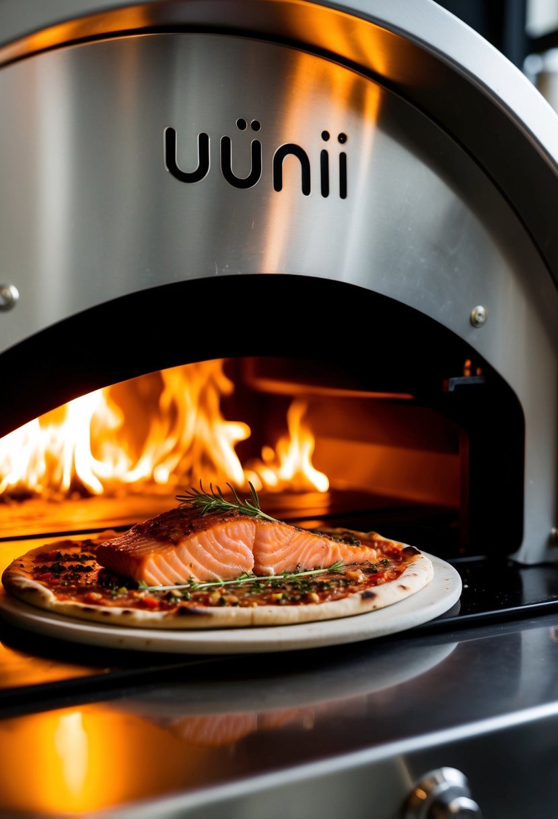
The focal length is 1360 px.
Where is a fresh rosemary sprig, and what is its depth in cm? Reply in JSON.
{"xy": [246, 578], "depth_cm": 84.4}
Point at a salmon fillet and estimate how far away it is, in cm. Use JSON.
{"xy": [219, 548], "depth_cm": 84.8}
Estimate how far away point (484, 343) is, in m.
0.972
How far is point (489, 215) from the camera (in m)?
0.965
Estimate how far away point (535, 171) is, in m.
0.947
